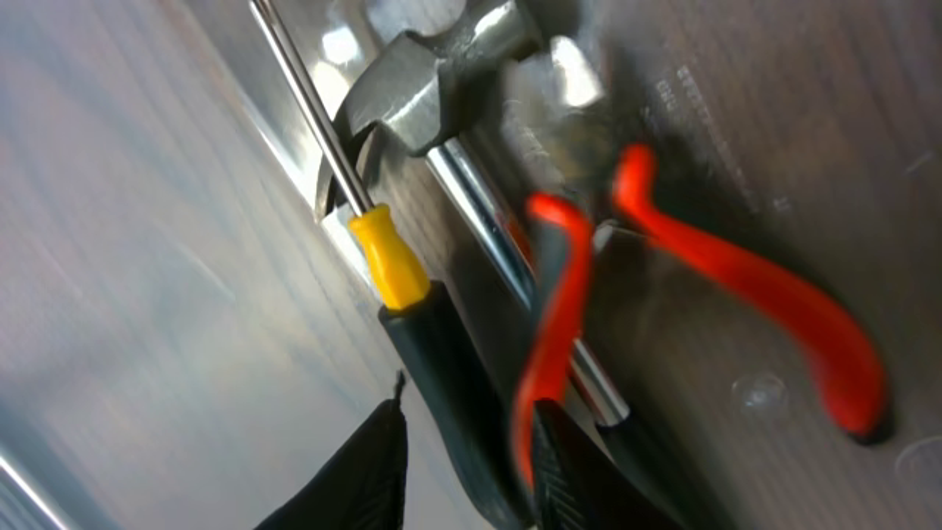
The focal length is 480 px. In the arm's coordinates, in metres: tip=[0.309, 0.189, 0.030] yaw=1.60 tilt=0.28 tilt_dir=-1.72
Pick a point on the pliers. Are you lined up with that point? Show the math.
Pliers: pixel (792, 302)
Where the gripper would land: (509, 331)
Offset right in the picture ≈ 0.065 m
Offset up in the picture ≈ 0.020 m
Picture right, in the arm's axes = (cos(yaw), sin(yaw)) = (cos(1.60), sin(1.60)) = (-0.029, 1.000)
Picture up, in the arm's axes = (-sin(yaw), cos(yaw)) = (-1.000, -0.029)
Move = offset right * picture right + offset up * picture up = 0.065 * (-0.029, 1.000) + 0.020 * (-1.000, -0.029) = (-0.022, 0.064) m
New position = tip + move = (0.309, 0.189) + (-0.022, 0.064) = (0.287, 0.253) m
Distance to move = sqrt((-0.022)^2 + 0.064^2) = 0.068 m
Lined up (within 0.02 m)? 0.068 >= 0.02, so no
